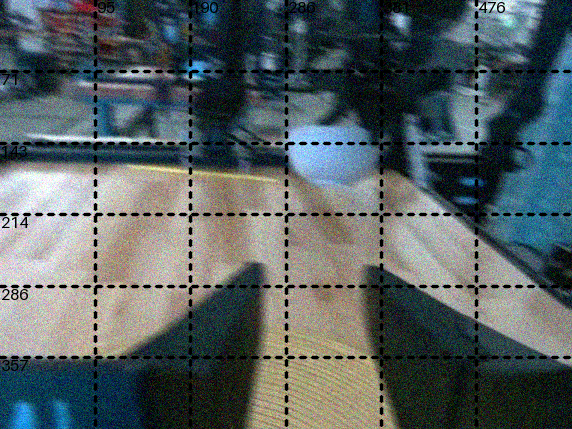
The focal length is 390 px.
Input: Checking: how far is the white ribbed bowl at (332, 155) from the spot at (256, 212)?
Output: 14.0 centimetres.
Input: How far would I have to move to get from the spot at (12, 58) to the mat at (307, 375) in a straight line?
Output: 491.1 centimetres.
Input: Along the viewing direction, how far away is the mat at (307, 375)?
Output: 30.2 centimetres.
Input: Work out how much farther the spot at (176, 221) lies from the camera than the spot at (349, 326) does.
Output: 17.0 centimetres.
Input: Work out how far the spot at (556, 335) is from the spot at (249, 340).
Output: 40.1 centimetres.
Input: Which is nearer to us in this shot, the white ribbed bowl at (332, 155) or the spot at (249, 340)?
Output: The spot at (249, 340).
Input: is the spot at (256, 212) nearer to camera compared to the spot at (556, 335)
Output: Nope.
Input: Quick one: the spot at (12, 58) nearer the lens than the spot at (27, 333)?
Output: Nope.
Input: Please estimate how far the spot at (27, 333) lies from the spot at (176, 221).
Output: 23.5 centimetres.
